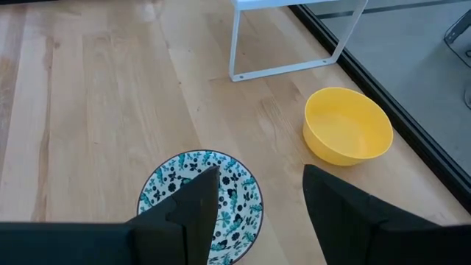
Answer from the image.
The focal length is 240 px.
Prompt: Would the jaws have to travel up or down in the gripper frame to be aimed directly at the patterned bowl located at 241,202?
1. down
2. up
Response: 1

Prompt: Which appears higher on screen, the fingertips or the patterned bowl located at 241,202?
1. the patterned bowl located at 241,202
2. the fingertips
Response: 2

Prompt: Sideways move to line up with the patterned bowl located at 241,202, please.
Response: 6 mm left.

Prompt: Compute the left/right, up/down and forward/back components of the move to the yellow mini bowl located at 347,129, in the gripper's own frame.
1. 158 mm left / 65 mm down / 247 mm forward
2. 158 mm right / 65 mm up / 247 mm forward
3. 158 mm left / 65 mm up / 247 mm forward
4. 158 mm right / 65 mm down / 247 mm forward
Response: 4

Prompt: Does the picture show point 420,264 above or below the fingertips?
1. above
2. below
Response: 2

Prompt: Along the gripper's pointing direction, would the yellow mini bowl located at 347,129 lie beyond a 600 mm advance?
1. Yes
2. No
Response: 2

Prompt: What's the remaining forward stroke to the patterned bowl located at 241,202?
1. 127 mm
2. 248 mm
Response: 1

